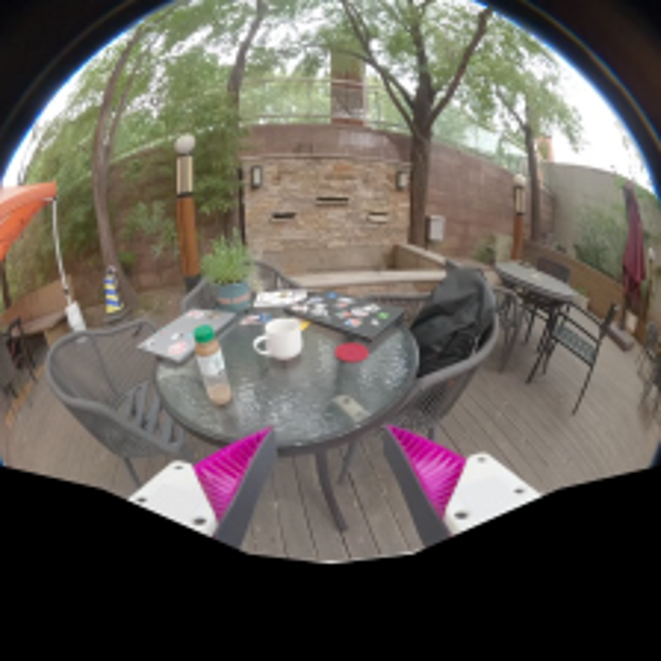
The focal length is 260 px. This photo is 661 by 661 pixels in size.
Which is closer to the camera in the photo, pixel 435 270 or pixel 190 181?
pixel 190 181

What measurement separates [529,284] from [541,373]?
2.967 ft

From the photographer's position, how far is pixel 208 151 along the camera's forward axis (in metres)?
2.169

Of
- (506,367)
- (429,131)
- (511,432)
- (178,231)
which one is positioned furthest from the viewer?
(429,131)

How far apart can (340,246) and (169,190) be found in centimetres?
260.8

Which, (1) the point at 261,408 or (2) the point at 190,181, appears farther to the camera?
(2) the point at 190,181

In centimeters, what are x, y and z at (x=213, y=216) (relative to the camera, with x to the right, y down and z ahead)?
(-159.1, -152.9, 302.0)

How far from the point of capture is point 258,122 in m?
2.677

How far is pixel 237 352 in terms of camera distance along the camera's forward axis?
698mm

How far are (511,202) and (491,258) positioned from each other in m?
1.466

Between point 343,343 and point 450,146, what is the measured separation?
462.0 centimetres

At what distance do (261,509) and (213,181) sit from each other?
9.887ft

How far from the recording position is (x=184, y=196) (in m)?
2.129

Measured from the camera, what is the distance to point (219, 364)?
0.494 metres

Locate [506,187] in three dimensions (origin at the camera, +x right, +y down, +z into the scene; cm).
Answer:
(367.3, -297.5, 380.9)

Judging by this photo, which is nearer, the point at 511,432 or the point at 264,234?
the point at 511,432

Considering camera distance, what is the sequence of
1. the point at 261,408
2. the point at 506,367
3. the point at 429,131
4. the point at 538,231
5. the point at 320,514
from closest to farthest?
the point at 261,408, the point at 320,514, the point at 506,367, the point at 429,131, the point at 538,231

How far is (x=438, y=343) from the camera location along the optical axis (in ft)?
2.677

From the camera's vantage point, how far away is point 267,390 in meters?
0.559

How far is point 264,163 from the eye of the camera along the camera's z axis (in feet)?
9.676

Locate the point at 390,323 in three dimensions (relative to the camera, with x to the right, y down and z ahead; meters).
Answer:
(0.191, -0.020, 0.805)

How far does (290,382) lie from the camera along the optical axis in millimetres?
588

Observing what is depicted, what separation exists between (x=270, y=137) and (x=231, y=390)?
371.6cm
